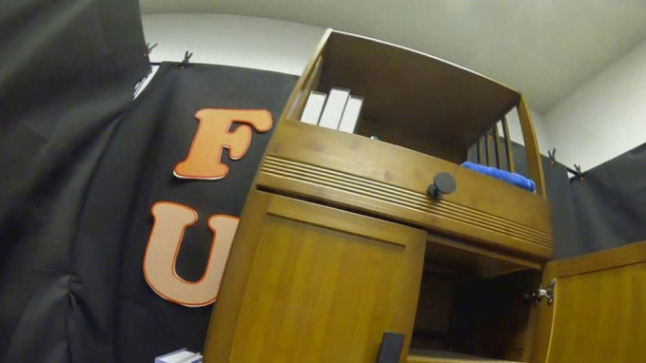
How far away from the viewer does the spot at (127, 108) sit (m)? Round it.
Roughly 0.93 metres.
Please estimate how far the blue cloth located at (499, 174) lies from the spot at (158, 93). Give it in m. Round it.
Roughly 1.15 metres.
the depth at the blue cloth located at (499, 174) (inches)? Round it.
Roughly 21 inches.
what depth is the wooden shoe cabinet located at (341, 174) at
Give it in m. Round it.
Roughly 0.47 metres.
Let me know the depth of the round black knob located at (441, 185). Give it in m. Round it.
Roughly 0.44 metres.
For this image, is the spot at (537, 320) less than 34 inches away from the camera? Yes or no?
Yes.
